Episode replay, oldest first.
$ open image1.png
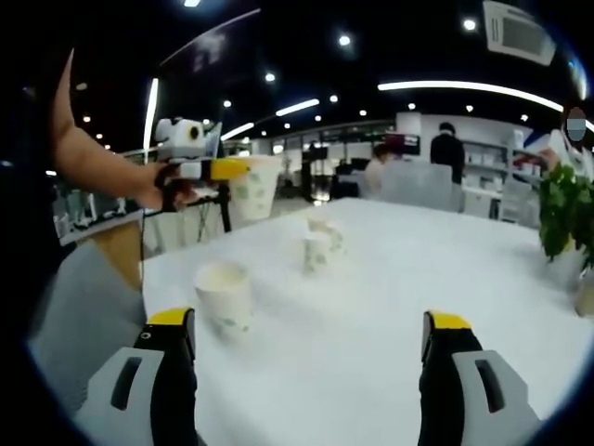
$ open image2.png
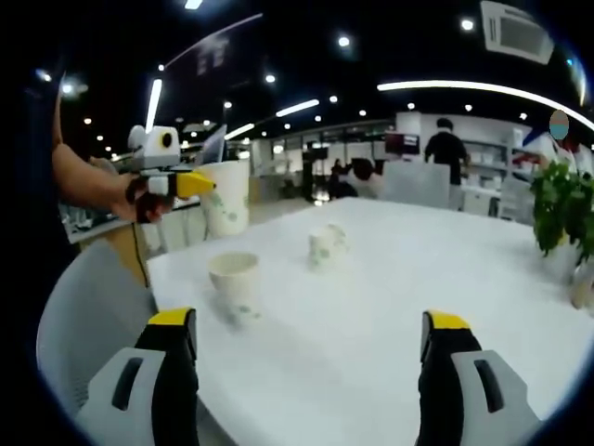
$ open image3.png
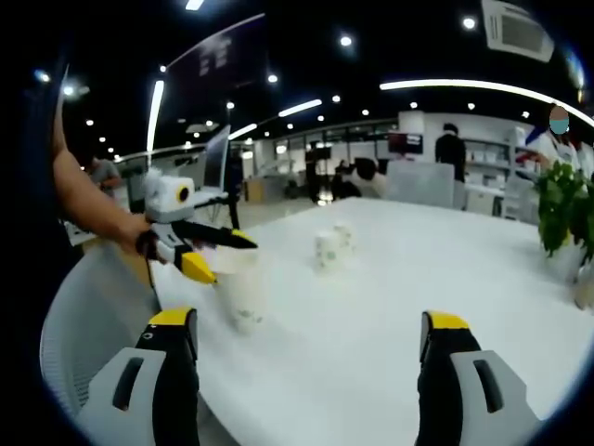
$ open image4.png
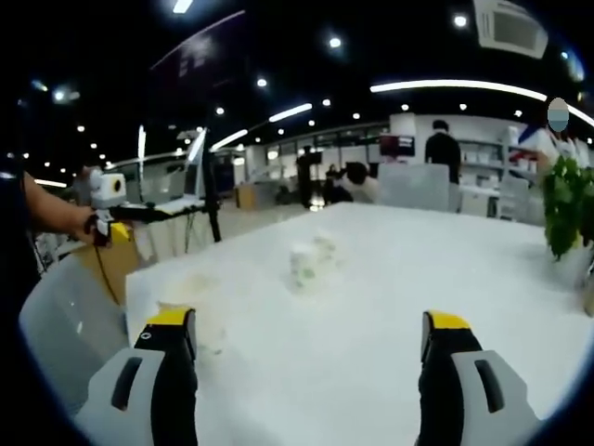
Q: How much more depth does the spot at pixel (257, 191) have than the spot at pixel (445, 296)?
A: 4.969 m
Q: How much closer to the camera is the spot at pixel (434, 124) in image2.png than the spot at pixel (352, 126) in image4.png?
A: 1.418 m
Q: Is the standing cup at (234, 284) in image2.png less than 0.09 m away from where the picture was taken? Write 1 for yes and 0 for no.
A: 0
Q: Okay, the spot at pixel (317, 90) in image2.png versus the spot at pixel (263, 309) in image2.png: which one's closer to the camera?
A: the spot at pixel (263, 309) in image2.png
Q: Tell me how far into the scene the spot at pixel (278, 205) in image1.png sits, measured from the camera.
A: 4.894 m
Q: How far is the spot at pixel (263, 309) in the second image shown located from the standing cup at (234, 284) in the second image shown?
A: 0.102 m
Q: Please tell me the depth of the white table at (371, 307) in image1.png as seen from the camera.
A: 0.285 m
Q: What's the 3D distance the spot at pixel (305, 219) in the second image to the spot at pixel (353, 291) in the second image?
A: 0.516 m
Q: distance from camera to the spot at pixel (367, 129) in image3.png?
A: 5.122 m
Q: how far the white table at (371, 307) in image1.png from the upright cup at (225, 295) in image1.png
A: 0.221 m
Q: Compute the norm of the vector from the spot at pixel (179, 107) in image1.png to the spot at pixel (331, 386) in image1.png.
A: 5.074 m
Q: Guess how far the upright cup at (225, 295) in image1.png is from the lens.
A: 0.193 m
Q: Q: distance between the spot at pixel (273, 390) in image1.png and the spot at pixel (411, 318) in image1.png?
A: 0.219 m
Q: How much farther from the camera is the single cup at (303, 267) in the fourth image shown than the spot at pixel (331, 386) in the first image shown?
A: 0.162 m
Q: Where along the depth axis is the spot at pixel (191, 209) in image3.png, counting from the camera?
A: 0.275 m
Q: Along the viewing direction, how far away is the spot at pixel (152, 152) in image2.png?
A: 0.198 m
